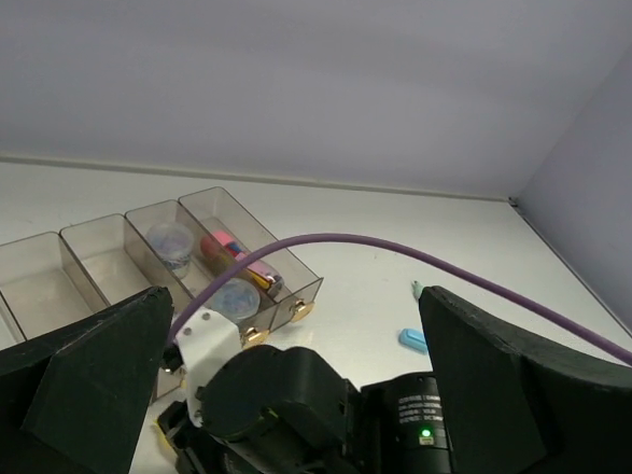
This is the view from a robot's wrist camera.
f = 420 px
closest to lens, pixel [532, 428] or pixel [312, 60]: pixel [532, 428]
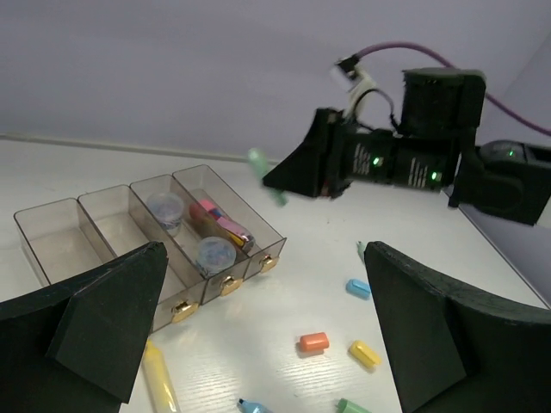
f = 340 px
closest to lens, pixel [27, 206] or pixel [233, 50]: pixel [27, 206]
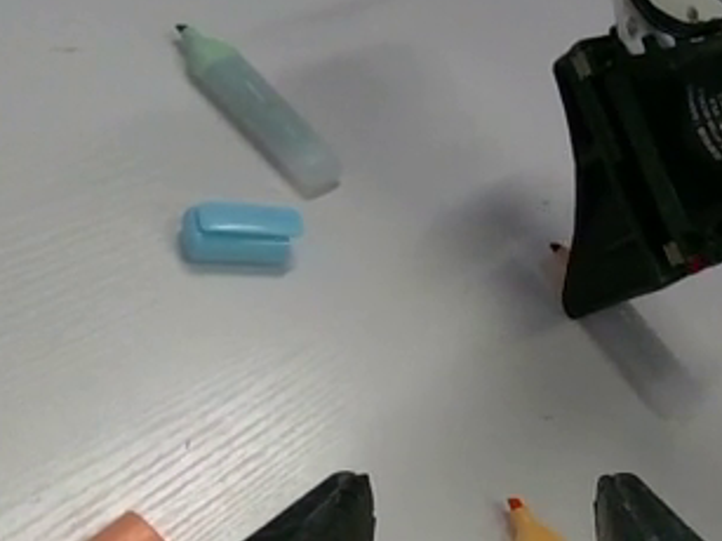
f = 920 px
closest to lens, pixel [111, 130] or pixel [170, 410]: pixel [170, 410]
